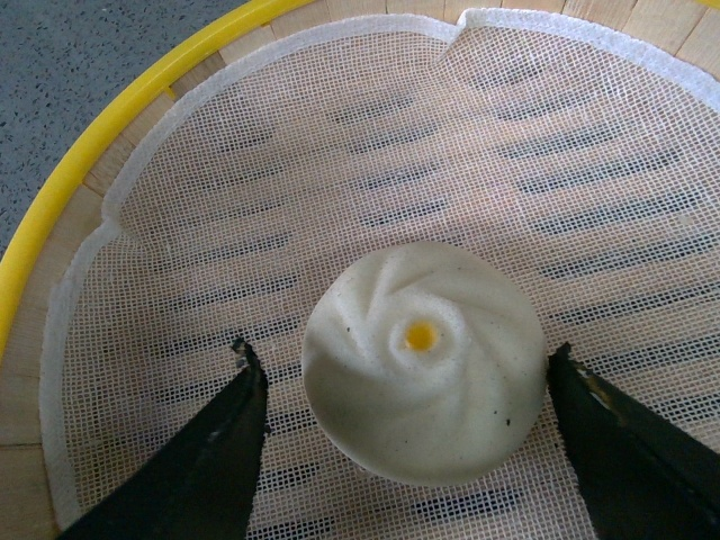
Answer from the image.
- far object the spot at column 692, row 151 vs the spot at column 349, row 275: spot at column 692, row 151
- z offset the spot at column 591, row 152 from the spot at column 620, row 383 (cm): 2
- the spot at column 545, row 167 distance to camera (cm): 14
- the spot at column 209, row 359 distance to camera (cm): 13
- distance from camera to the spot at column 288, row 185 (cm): 15
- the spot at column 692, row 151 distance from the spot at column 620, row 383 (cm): 7
